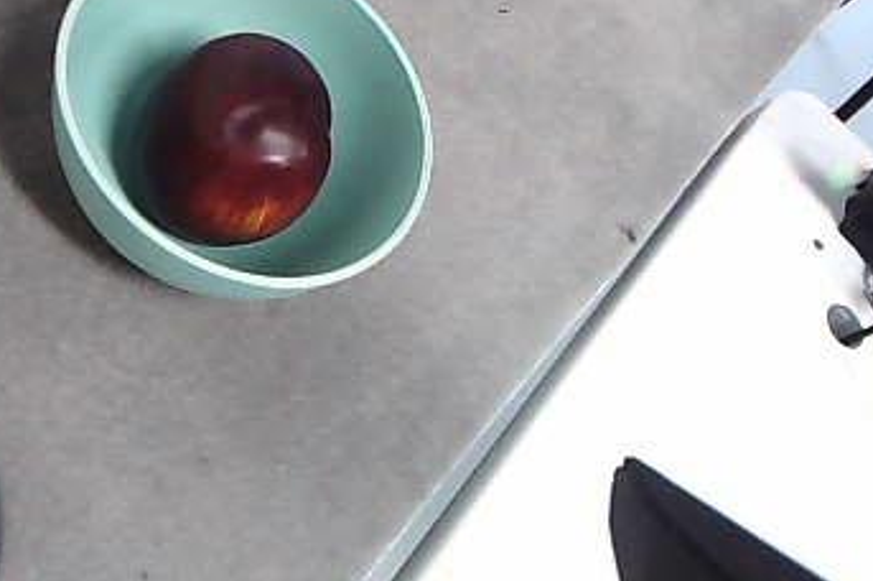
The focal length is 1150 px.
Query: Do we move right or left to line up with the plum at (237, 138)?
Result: The plum at (237, 138)? left.
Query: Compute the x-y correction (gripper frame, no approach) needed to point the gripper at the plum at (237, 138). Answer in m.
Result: It's 0.022 metres to the left and 0.026 metres down.
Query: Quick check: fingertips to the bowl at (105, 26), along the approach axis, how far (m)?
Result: Looks like 0.254 metres.
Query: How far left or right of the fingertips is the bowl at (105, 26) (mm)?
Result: Just about 65 millimetres to the left.
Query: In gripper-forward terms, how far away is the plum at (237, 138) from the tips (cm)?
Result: Looks like 22.1 centimetres.
